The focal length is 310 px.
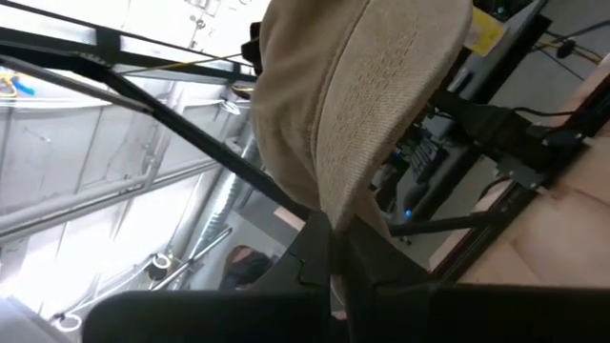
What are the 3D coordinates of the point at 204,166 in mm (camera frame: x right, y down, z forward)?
(-1376, -108, 4344)

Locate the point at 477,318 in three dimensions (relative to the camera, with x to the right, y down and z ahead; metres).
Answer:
(0.020, 0.017, 0.035)

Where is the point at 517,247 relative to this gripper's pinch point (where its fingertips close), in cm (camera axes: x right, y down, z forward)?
(37.0, 11.1, 43.2)

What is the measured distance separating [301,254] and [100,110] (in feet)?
10.189

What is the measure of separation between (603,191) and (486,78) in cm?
52.8

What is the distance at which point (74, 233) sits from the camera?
3052 millimetres

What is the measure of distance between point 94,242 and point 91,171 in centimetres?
98.7

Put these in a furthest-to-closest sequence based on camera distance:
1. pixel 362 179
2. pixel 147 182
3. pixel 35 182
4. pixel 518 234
pixel 147 182, pixel 35 182, pixel 518 234, pixel 362 179

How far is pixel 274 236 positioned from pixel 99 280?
8.789 ft

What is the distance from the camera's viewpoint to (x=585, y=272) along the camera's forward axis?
0.391 m

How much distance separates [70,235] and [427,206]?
3406 millimetres

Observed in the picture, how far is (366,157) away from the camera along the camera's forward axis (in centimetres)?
9.3

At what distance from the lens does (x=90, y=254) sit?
133.39 inches

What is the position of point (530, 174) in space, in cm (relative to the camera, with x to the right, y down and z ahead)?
(43.8, 0.2, 58.6)

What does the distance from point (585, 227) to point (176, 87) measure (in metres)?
3.134

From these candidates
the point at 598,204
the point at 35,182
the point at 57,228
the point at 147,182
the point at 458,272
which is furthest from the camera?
the point at 147,182

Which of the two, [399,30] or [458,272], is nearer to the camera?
[399,30]

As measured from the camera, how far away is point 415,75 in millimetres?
89

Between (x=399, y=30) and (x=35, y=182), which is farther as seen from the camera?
(x=35, y=182)

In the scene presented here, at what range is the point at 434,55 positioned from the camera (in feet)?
0.283

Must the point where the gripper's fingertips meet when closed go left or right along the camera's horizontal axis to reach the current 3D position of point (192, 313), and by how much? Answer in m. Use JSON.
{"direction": "left", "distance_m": 0.023}

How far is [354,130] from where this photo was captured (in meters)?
0.101

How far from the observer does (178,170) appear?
399.8 centimetres

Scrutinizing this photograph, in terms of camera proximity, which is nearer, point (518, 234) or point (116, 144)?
point (518, 234)

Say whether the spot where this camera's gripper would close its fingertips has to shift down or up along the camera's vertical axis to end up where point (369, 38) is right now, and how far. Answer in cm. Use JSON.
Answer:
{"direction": "up", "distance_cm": 6.6}

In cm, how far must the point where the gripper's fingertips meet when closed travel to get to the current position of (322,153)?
2.7

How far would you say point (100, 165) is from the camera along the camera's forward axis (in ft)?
9.511
